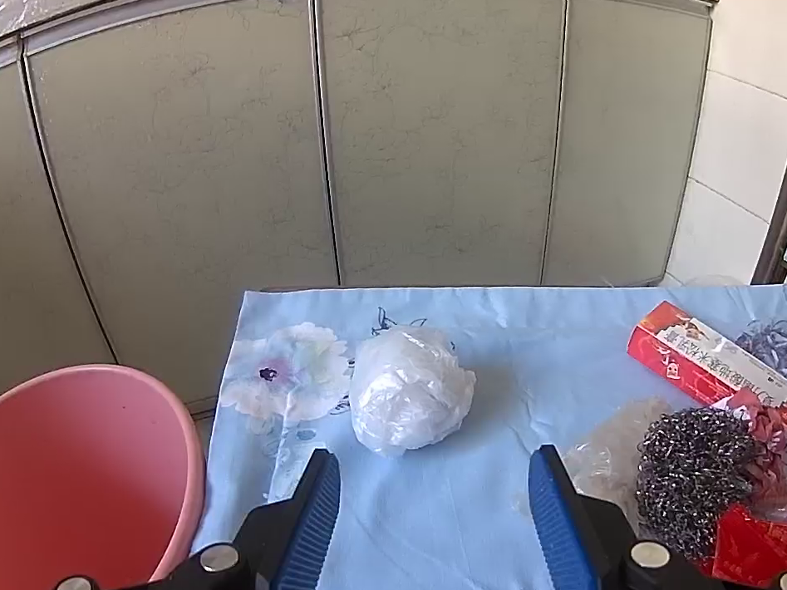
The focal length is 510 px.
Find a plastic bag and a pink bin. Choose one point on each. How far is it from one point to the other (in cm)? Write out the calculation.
Plastic bag: pixel (410, 392), depth: about 23.6 cm
Pink bin: pixel (78, 471), depth: about 31.8 cm
Gap in the image plane: about 27.9 cm
Depth gap = 31.8 - 23.6 = 8.2 cm
Total distance = sqrt(gap in the image plane^2 + depth gap^2) = sqrt(27.9^2 + 8.2^2) = 29.1 cm
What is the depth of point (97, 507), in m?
0.34
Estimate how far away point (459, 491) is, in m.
0.24
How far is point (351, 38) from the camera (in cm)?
60.5
